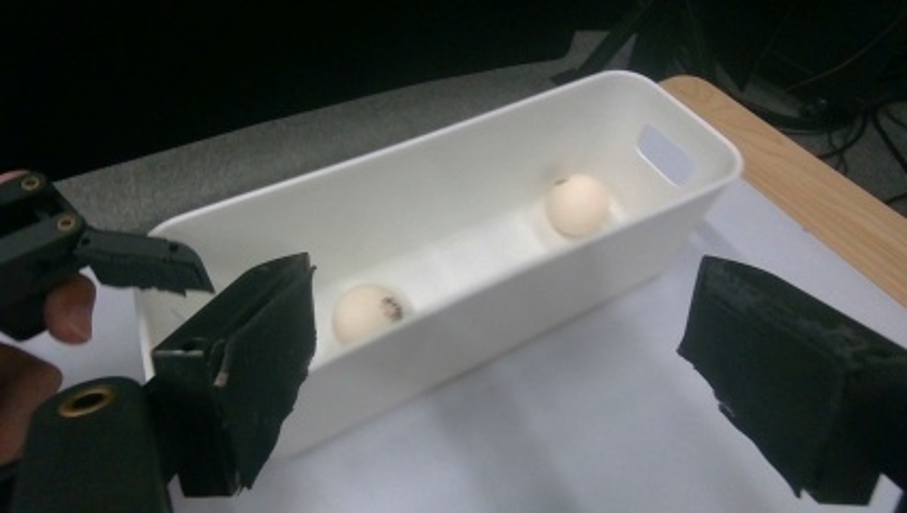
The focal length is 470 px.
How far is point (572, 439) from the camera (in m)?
0.243
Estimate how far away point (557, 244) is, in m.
0.319
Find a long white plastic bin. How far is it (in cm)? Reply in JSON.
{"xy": [418, 219], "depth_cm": 28.3}
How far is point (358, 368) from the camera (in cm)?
18.6
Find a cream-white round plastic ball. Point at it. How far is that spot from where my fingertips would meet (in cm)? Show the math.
Where the fingertips would meet: at (489, 283), depth: about 11.2 cm
Cream-white round plastic ball: at (578, 206), depth: about 30.5 cm
Forward = object depth - fingertip depth = 30.5 - 11.2 = 19.3 cm
Right of the fingertips: about 7.4 cm
Down from the fingertips: about -3.9 cm
Straight-line distance = sqrt(forward^2 + right^2 + down^2) = sqrt(19.3^2 + 7.4^2 + (-3.9)^2) = 21.0 cm
